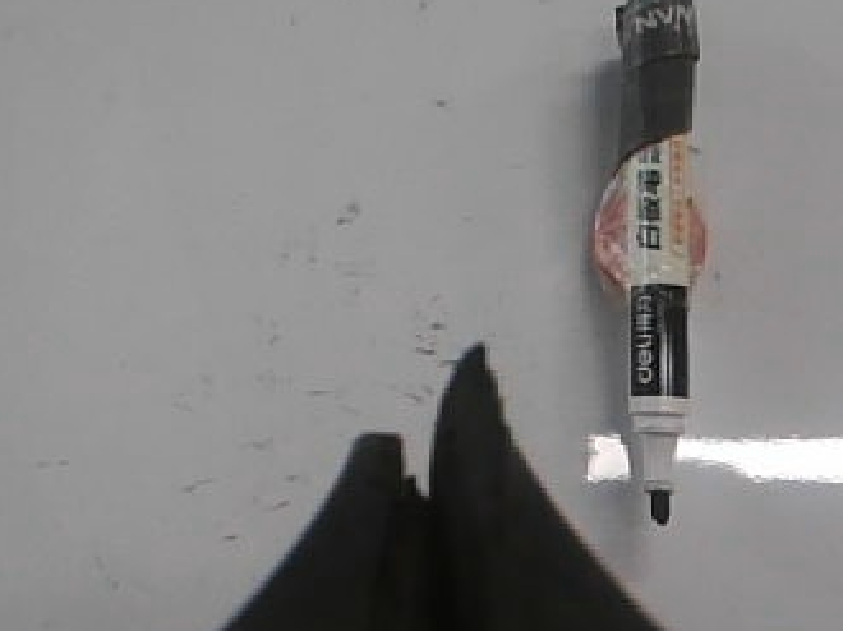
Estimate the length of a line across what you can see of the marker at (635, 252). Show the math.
True span ≈ 2.8 cm
Edges: (596, 252), (706, 252)
Span in the image = 706 - 596 = 110 px
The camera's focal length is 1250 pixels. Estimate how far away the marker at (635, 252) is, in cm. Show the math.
Depth = focal length * true span / span in the image = 1250 * 2.8 / 110 = 31.8 cm
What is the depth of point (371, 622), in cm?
8.6
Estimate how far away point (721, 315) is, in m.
0.336
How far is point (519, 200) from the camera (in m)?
0.346
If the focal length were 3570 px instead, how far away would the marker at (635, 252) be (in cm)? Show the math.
Depth = focal length * true span / span in the image = 3570 * 2.8 / 110 = 90.9 cm
